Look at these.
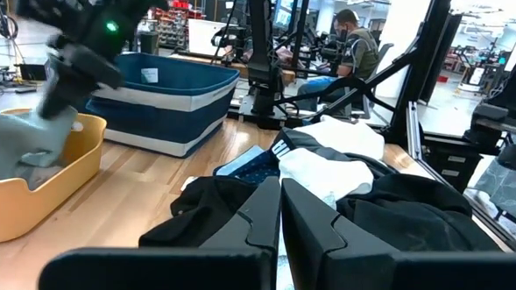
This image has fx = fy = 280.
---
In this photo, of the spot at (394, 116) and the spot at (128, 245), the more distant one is the spot at (394, 116).
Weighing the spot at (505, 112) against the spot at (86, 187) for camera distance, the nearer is the spot at (86, 187).
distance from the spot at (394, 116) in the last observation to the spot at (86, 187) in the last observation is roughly 72.9 centimeters
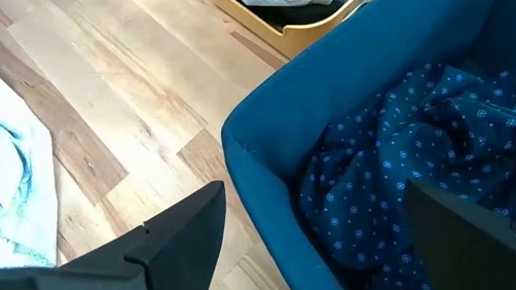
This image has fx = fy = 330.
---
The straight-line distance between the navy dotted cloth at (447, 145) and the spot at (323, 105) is 8.8 centimeters.
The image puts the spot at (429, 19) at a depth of 24.4 centimeters.
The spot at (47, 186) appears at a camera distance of 30.5 centimeters.
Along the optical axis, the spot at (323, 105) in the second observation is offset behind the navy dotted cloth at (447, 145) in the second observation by 4.0 centimeters.
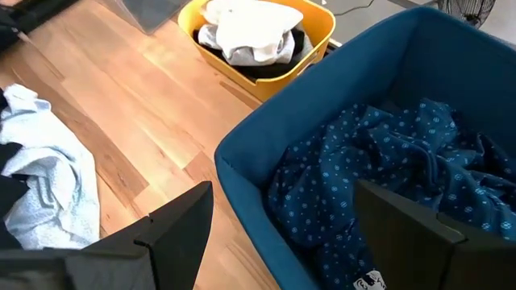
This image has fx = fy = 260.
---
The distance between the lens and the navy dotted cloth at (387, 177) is 23.7 centimeters.
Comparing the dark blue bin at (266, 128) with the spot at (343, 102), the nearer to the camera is the dark blue bin at (266, 128).
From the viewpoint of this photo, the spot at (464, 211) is 18.3 centimeters away.
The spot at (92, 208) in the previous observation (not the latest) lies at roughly 33.9 centimeters from the camera.
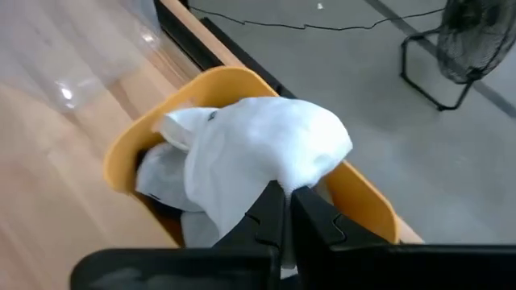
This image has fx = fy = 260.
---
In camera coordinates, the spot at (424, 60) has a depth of 131.1 centimeters.
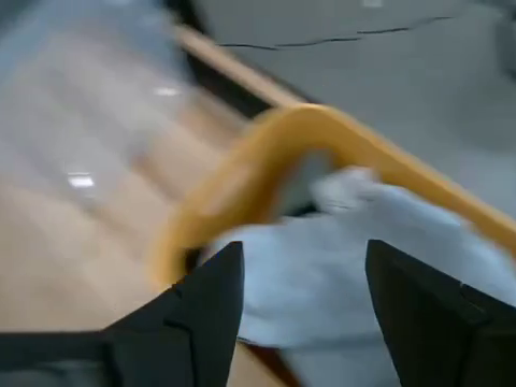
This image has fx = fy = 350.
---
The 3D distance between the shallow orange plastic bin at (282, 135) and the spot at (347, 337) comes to 12.3 centimeters.
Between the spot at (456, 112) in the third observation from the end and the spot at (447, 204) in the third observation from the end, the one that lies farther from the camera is the spot at (456, 112) in the third observation from the end.
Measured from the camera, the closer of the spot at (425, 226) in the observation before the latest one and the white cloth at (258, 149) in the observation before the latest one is the white cloth at (258, 149) in the observation before the latest one.
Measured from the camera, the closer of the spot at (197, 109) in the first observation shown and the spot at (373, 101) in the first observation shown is the spot at (197, 109) in the first observation shown.
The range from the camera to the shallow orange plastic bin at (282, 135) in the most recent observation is 22.0 centimeters.
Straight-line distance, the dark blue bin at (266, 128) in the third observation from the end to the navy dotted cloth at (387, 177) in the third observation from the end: 12.1 centimeters.
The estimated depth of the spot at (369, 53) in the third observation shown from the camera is 28.5 centimeters.
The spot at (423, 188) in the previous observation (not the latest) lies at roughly 110.7 centimeters from the camera.
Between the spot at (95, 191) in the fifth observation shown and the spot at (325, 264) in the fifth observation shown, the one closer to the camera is the spot at (325, 264) in the fifth observation shown.
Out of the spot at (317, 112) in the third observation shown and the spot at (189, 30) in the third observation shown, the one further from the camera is the spot at (189, 30) in the third observation shown.
